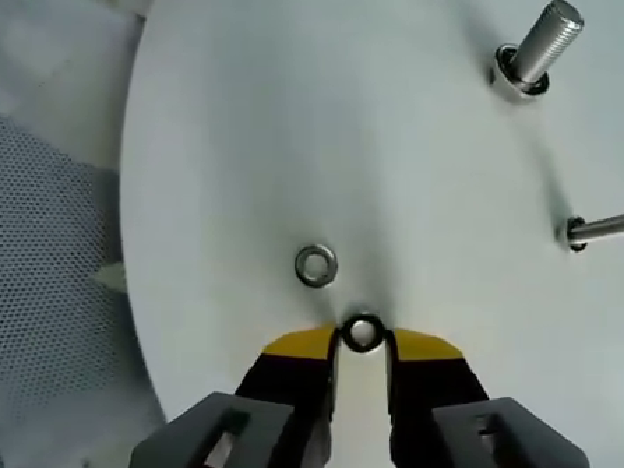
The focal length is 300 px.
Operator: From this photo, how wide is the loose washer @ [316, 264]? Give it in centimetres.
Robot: 1.9 centimetres
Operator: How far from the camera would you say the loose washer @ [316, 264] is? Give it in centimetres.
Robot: 12.8 centimetres
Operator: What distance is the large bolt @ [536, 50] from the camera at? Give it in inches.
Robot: 4.2 inches
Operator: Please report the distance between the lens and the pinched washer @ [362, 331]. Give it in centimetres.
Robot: 12.1 centimetres
